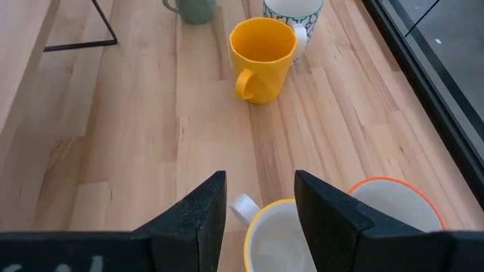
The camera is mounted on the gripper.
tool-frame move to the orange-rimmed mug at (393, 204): 131 mm right / 84 mm down / 96 mm forward
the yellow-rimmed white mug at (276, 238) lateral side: Right
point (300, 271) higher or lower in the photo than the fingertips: Lower
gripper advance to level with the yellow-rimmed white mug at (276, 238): 96 mm
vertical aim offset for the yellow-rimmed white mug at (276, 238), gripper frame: 124 mm down
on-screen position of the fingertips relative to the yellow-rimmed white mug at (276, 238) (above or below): Above
